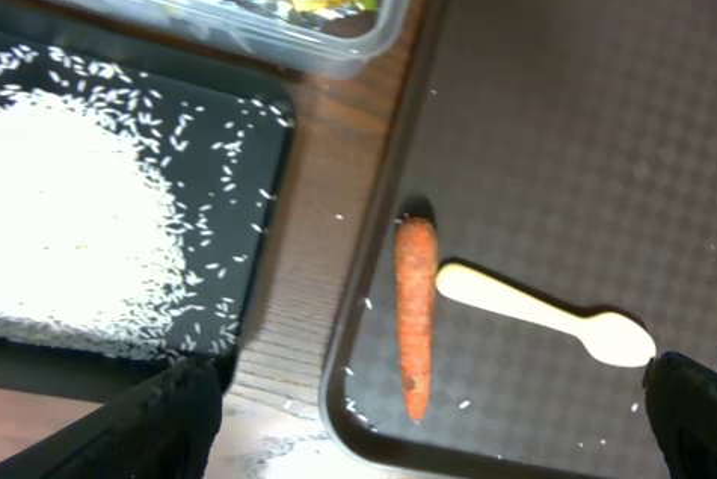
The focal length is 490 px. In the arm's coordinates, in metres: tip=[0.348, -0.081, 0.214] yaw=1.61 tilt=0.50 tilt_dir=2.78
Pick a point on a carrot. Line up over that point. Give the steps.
Carrot: pixel (417, 242)
Spot straight below the gripper: (355, 261)
Gap right in the picture ≈ 0.036 m
Gap up in the picture ≈ 0.014 m
Picture right, in the arm's axes = (cos(yaw), sin(yaw)) = (cos(1.61), sin(1.61)) = (-0.039, 0.999)
Picture up, in the arm's axes = (-sin(yaw), cos(yaw)) = (-0.999, -0.039)
Move = gap right · picture right + gap up · picture up = 0.036 · (-0.039, 0.999) + 0.014 · (-0.999, -0.039) = (-0.015, 0.035) m
New position = tip + move = (0.348, -0.081) + (-0.015, 0.035) = (0.333, -0.046) m
Distance to move = √((-0.015)² + 0.035²) = 0.038 m
Lined up before moving (within 0.02 m)? 0.038 ≥ 0.02, so no
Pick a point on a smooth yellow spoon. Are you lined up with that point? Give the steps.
Smooth yellow spoon: pixel (618, 342)
Spot straight below the gripper: (355, 261)
Gap right in the picture ≈ 0.182 m
Gap up in the picture ≈ -0.057 m
Picture right, in the arm's axes = (cos(yaw), sin(yaw)) = (cos(1.61), sin(1.61)) = (-0.039, 0.999)
Picture up, in the arm's axes = (-sin(yaw), cos(yaw)) = (-0.999, -0.039)
Move = gap right · picture right + gap up · picture up = 0.182 · (-0.039, 0.999) + (-0.057) · (-0.999, -0.039) = (0.050, 0.184) m
New position = tip + move = (0.348, -0.081) + (0.050, 0.184) = (0.398, 0.103) m
Distance to move = √(0.050² + 0.184²) = 0.191 m
Lined up (within 0.02 m)? 0.191 ≥ 0.02, so no
